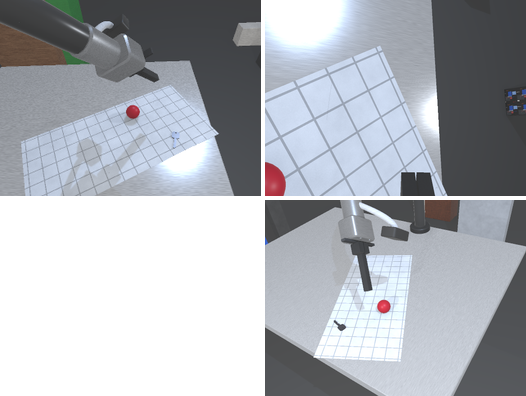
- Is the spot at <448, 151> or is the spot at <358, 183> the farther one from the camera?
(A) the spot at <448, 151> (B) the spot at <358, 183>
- (A)
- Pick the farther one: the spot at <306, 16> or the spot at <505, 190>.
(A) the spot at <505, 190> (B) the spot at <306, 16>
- (A)
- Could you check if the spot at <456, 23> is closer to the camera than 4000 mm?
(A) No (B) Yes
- (B)
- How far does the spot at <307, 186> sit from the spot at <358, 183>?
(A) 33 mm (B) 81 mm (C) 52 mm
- (C)
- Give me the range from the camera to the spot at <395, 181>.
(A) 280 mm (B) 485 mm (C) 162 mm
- (A)
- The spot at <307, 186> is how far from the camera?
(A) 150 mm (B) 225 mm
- (B)
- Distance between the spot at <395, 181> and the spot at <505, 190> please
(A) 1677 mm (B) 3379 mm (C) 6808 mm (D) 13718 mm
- (A)
